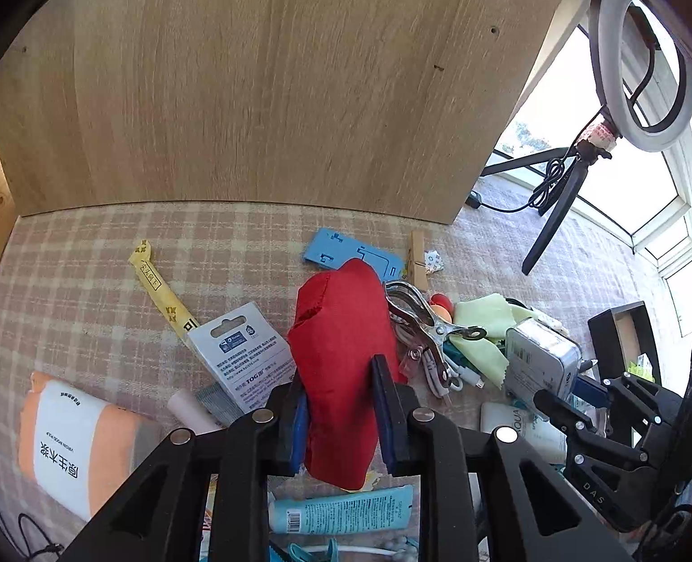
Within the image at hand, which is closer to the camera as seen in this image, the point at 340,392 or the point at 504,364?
the point at 340,392

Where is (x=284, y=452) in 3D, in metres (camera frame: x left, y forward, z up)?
(0.017, 0.064, -0.047)

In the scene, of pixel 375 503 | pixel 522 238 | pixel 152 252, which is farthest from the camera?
pixel 522 238

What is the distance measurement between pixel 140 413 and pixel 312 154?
23.4 cm

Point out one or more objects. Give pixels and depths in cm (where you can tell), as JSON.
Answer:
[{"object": "wooden board", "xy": [259, 98], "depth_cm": 15.7}, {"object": "red cloth pouch", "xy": [344, 345], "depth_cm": 10.5}, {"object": "tissue pack", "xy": [74, 439]}]

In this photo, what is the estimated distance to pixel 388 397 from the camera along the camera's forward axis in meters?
0.09

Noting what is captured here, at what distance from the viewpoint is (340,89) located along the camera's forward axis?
162 millimetres

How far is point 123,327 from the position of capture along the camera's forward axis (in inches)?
6.17

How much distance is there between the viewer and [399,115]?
0.18 metres

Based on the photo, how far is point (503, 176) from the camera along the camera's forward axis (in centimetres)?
38.1

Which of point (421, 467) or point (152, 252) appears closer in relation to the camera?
point (421, 467)

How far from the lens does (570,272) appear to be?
32.9 cm

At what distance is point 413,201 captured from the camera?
0.845 ft

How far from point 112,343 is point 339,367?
0.18 metres

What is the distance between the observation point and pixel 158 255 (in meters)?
0.19

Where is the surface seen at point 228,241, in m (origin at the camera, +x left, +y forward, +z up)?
(0.098, 0.213, 0.033)

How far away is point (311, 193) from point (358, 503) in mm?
247

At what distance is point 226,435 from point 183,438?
14 millimetres
